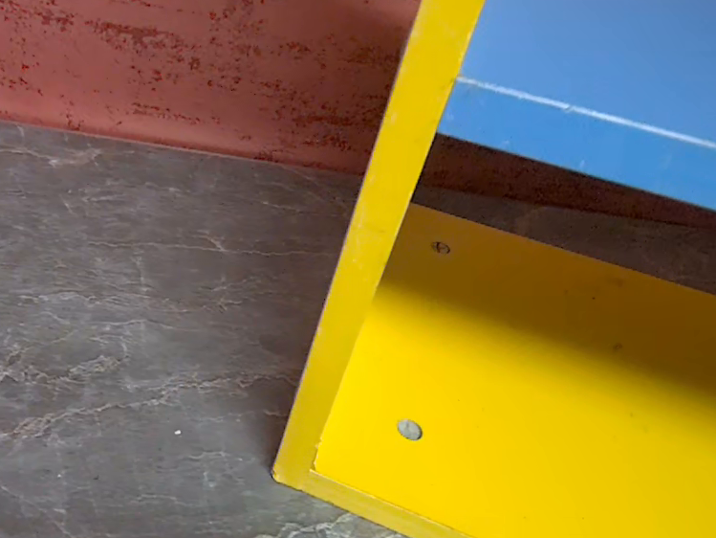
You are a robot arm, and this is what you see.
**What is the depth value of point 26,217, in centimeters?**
31.2 cm.

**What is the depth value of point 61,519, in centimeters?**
19.6 cm.

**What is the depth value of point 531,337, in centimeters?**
32.7 cm.

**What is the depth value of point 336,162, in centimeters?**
46.6 cm.

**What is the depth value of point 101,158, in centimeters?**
37.3 cm.

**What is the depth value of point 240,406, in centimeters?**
26.0 cm.

